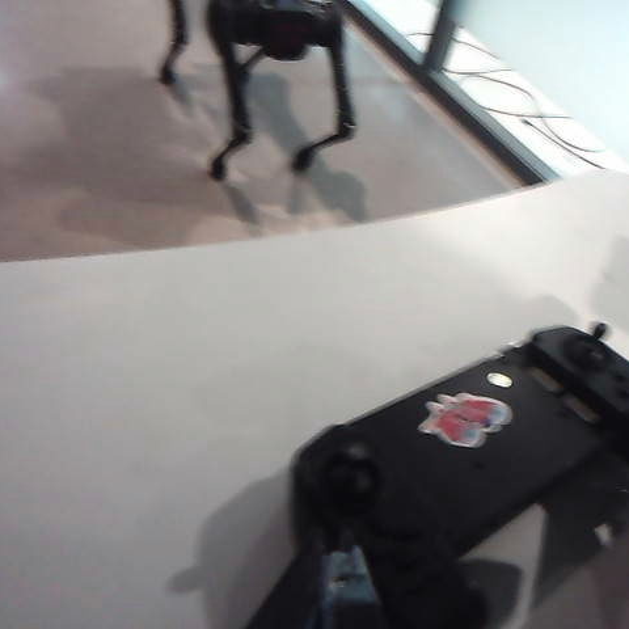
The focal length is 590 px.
the red cartoon sticker at pixel (460, 418) lateral offset:
right: 48 millimetres
TCP to the red cartoon sticker at pixel (460, 418) along tool axis:
192 millimetres
